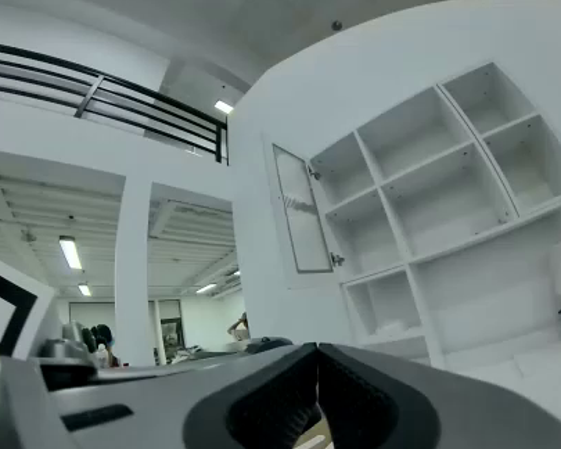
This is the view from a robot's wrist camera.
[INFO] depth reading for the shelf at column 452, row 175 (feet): 2.4
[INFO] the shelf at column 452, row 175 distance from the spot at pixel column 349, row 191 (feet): 1.8
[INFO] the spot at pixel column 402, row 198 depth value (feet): 3.0
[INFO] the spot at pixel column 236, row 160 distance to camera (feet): 7.7
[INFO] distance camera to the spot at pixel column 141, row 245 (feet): 4.8
